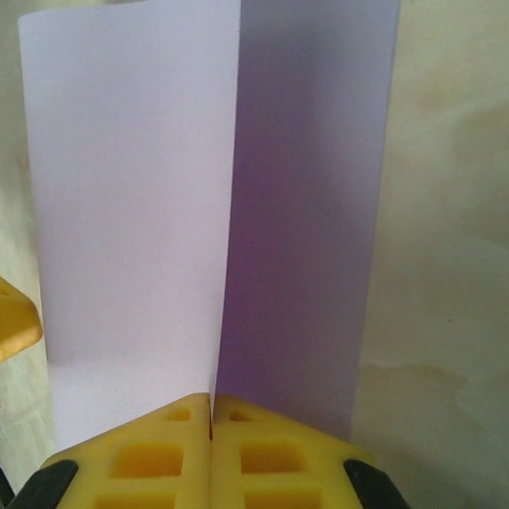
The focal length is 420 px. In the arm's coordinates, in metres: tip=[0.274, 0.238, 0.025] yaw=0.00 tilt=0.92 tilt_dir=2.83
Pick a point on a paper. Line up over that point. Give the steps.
Paper: pixel (132, 84)
Going straight down, the gripper lands at: (251, 396)
Offset right in the image: about -0.036 m
Offset up in the image: about 0.076 m
Image right, in the arm's axes = (cos(yaw), sin(yaw)) = (cos(0.00), sin(0.00)) = (1.000, 0.000)
Image up, in the arm's axes = (-sin(yaw), cos(yaw)) = (0.000, 1.000)
Move = offset right * image right + offset up * image up = -0.036 * (1.000, 0.000) + 0.076 * (0.000, 1.000) = (-0.036, 0.076) m
New position = tip + move = (0.274, 0.238) + (-0.036, 0.076) = (0.238, 0.314) m
Length of the move = sqrt((-0.036)^2 + 0.076^2) = 0.084 m
Already lined up (within 0.02 m)? 0.084 >= 0.02, so no
